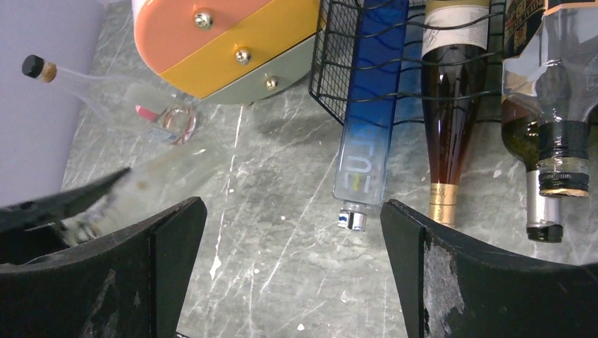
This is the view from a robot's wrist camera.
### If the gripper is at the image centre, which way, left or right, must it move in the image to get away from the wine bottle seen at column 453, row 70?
left

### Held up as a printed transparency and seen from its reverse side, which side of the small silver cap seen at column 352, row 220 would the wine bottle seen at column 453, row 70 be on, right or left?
left

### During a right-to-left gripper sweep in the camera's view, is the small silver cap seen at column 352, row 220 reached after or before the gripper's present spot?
before

